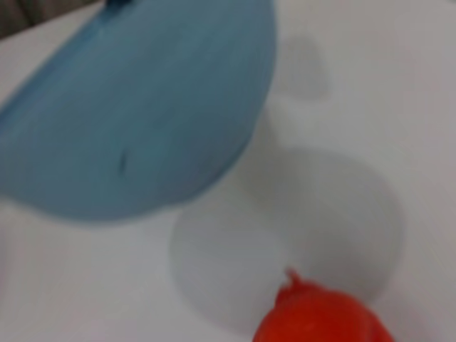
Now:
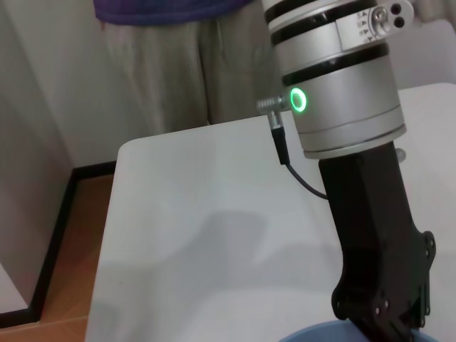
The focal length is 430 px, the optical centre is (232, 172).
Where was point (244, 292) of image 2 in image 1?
[65, 232]
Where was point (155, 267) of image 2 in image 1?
out of view
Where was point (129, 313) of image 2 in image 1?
out of view
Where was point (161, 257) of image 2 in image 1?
out of view
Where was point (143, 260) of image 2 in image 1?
out of view
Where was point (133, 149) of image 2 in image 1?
out of view
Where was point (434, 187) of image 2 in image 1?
[283, 45]
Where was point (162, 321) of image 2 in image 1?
out of view
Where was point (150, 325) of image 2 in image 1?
out of view
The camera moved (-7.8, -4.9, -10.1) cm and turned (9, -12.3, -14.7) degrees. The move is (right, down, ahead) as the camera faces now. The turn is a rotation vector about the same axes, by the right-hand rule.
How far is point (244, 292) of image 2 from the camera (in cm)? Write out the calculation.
Match in image 1: (65, 232)
Lens distortion: small
Without the rotation = (65, 232) rotated by (-9, 12.3, 14.7) degrees = (143, 265)
Disparity in x = 143 - 244 = -101 px
Pixels from centre = 143 - 232 = -89 px
Depth = (focal length * move right - pixels from centre * move ahead) / disparity = (430 * (-7.8) - (-89) * (-10.1)) / (-101) = (-3354 - 898.9) / (-101) = -4252.9 / (-101) = 42.1 cm
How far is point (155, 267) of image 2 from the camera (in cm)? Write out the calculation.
Match in image 1: out of view, so can't triangulate
Depth by eye ~ 47.5 cm
